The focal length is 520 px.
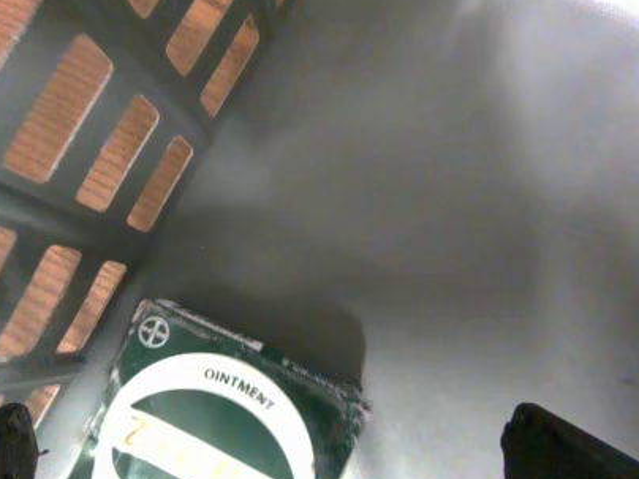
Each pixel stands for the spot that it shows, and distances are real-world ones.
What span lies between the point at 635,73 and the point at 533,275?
2.66 inches

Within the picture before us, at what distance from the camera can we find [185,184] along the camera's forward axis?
0.145 m

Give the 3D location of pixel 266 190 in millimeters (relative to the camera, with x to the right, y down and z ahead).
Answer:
(-16, -15, 154)

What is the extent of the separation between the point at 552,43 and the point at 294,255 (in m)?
0.100

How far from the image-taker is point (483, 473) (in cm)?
14.7

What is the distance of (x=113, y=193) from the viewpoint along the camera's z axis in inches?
4.45

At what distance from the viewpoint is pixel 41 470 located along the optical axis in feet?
0.445

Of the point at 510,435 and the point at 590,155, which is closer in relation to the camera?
the point at 510,435

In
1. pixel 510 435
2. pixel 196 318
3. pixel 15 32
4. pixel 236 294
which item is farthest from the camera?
pixel 236 294

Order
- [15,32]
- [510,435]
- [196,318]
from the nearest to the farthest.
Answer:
[15,32]
[510,435]
[196,318]

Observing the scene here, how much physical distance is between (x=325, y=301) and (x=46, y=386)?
0.079 meters

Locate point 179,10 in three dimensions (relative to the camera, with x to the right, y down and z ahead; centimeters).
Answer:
(-2.9, -4.8, 10.5)

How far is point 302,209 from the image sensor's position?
15.4 cm

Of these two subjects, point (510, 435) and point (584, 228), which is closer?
point (510, 435)

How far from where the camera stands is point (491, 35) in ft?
0.536

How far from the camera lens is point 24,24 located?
2.72 inches

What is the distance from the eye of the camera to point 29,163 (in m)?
0.083

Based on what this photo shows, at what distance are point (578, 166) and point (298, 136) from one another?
82 millimetres

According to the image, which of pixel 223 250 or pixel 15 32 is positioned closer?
pixel 15 32

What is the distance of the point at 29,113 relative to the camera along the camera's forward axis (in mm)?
78

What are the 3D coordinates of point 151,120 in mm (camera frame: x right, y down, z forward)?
(-38, -27, 113)

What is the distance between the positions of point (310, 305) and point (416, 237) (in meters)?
0.037

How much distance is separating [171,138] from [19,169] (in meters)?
0.048
